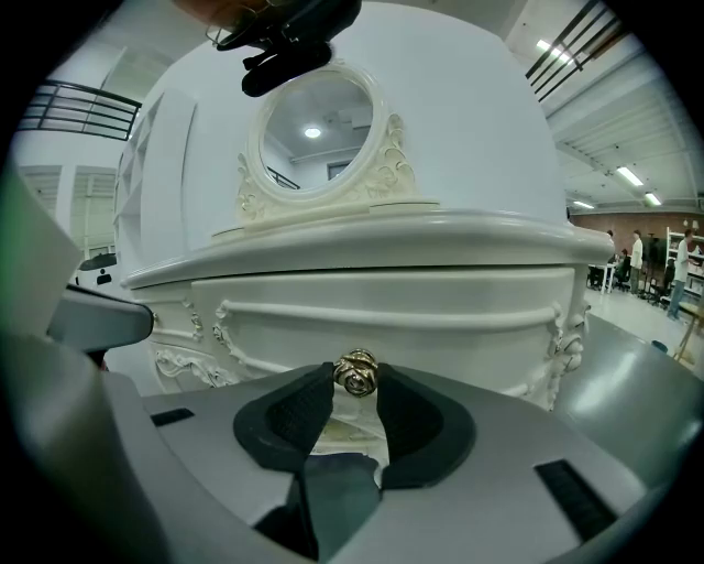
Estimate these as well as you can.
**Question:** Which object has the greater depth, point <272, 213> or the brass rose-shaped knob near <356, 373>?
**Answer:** Point <272, 213>, by depth.

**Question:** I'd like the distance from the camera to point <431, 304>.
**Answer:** 9.1cm, roughly.

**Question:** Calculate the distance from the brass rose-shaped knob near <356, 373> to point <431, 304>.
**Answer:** Close to 6.3cm.

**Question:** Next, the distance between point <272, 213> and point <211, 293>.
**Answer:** About 49.1cm, straight-line.

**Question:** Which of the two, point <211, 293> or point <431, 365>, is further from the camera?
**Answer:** Point <211, 293> is the farther one.

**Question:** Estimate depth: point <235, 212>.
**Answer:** 54.8cm.

